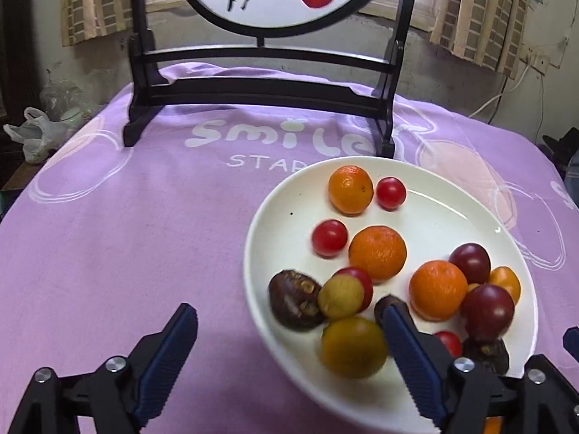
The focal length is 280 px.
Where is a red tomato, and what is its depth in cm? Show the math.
Position in the image: (330, 239)
Opposite edges: (315, 252), (343, 223)
Apparent size = sqrt((343 - 315)^2 + (252 - 223)^2) = 40 px
Actual size: about 3.1 cm
Depth = focal length * actual size / apparent size = 280 * 3.1 / 40 = 21.7 cm
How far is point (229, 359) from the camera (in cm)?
17.1
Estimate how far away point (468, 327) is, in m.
0.152
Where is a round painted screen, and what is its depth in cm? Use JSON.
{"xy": [266, 49], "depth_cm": 29.2}
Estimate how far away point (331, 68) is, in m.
0.853
